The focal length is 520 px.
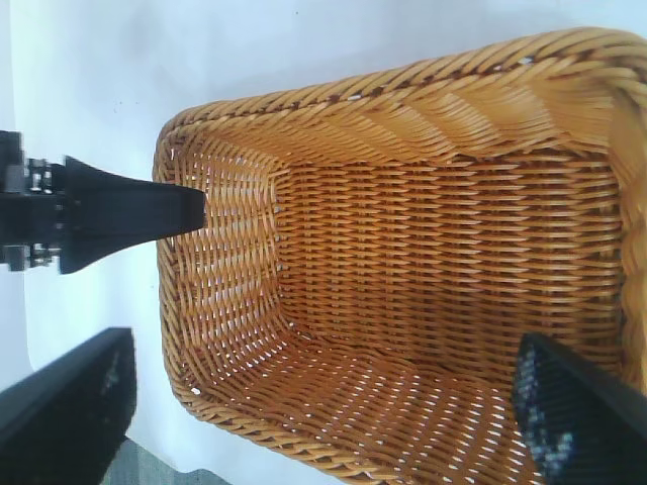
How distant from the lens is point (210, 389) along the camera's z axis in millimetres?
313

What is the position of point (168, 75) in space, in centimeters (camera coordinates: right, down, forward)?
(-13.2, -13.1, 42.6)

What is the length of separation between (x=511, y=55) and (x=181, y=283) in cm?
22.4

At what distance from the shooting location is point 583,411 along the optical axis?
0.306 feet

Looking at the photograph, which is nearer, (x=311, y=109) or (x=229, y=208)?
(x=311, y=109)

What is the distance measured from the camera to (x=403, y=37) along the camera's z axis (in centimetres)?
29.2

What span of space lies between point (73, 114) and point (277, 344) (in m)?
0.345

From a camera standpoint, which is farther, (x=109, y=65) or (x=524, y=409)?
(x=109, y=65)

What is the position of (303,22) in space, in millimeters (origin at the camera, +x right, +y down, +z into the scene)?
(-16, -137, 335)

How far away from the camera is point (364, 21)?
30.7 cm

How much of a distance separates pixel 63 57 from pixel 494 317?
49.7 cm

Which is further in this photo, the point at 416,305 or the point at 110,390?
the point at 416,305

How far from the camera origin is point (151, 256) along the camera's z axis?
0.484m

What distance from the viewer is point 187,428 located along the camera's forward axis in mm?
472

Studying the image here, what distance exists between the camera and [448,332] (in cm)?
29.2

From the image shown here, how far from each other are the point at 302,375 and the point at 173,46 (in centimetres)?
28.2

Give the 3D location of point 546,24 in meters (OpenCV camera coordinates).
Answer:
(0.104, -0.100, 0.246)

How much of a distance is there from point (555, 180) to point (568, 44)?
94 millimetres

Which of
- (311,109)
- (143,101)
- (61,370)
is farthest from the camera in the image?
(143,101)

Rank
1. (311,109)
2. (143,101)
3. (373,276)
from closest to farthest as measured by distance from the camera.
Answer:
1. (311,109)
2. (373,276)
3. (143,101)

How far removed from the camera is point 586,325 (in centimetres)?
24.9

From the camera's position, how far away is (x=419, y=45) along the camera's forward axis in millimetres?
287

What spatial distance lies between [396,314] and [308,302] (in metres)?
0.070
